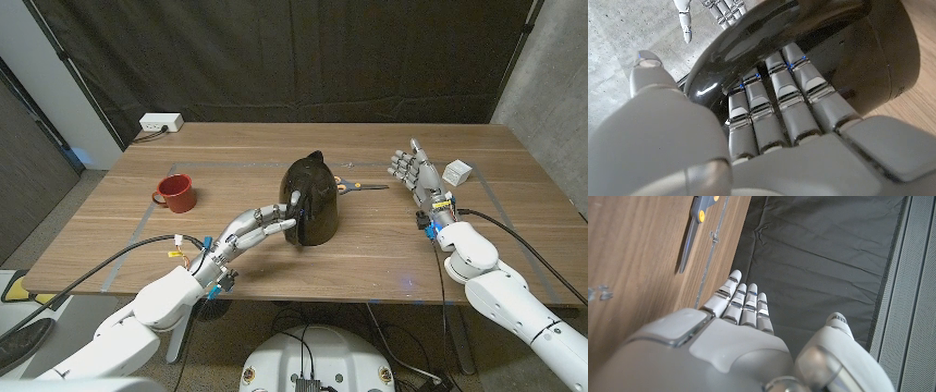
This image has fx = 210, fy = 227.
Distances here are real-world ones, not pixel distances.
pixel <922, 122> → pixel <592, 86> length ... 131 centimetres
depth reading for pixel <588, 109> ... 111 centimetres
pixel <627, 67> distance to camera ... 103 centimetres
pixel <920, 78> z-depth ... 21 centimetres
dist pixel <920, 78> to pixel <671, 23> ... 100 centimetres
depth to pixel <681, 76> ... 122 centimetres
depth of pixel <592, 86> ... 102 centimetres
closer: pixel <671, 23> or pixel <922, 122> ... pixel <922, 122>
